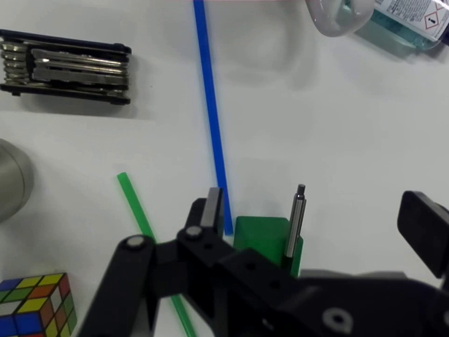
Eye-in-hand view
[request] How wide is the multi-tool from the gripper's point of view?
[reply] 4.1 centimeters
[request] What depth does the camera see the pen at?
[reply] 25.1 centimeters
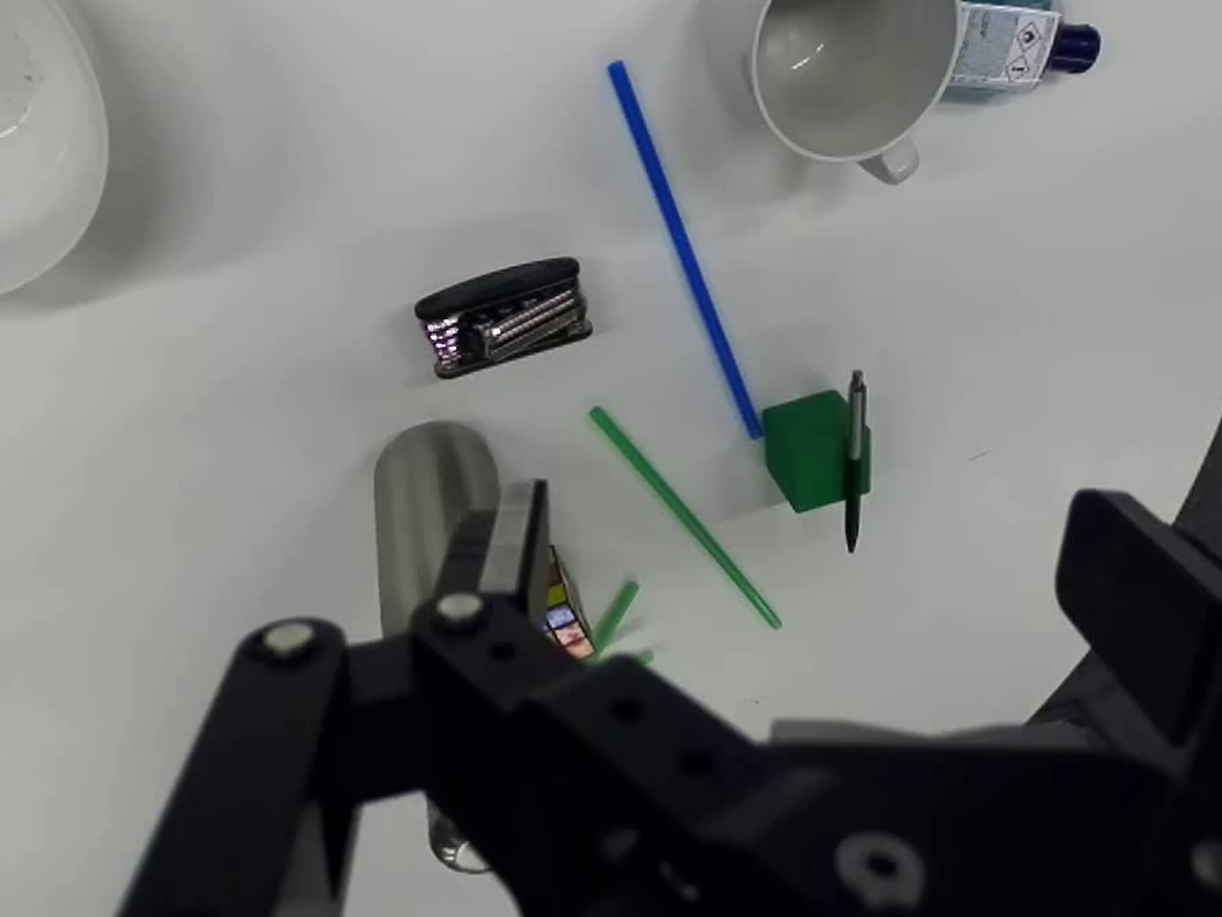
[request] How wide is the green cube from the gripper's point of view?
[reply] 5.1 centimeters
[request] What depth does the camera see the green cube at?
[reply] 56.3 centimeters
